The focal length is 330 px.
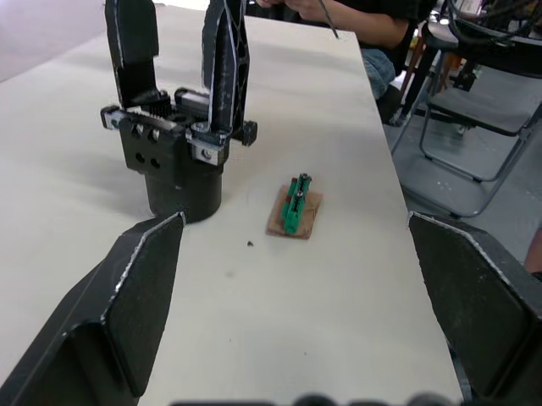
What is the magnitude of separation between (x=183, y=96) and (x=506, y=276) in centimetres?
18.0

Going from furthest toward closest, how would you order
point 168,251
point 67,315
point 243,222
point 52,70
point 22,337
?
point 52,70 → point 243,222 → point 22,337 → point 168,251 → point 67,315

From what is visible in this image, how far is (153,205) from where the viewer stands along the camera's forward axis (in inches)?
8.24

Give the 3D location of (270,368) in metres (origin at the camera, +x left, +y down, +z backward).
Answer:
(0.000, 0.076, -0.150)

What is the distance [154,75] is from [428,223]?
171 millimetres

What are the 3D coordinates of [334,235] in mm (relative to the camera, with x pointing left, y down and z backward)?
(-42, 24, -222)

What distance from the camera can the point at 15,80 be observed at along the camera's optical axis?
34.7 centimetres

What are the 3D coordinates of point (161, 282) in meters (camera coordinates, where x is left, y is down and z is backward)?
(0.027, 0.020, -0.082)

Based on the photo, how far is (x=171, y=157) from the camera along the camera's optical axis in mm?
169

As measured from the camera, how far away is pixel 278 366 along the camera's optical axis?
0.496 ft

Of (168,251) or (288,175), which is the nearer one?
(168,251)

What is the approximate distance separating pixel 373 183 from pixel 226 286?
0.501ft

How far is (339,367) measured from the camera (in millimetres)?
155

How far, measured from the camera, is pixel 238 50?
15.7cm

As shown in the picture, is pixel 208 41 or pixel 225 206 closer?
pixel 208 41

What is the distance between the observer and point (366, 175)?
0.28 metres

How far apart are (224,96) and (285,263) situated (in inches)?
3.93

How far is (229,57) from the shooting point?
15.3 cm

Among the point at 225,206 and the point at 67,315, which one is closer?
the point at 67,315

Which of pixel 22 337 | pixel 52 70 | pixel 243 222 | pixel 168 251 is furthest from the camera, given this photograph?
pixel 52 70

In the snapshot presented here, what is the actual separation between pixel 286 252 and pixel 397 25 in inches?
36.13

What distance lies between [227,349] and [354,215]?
0.431 ft

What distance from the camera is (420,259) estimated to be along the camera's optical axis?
0.10 metres
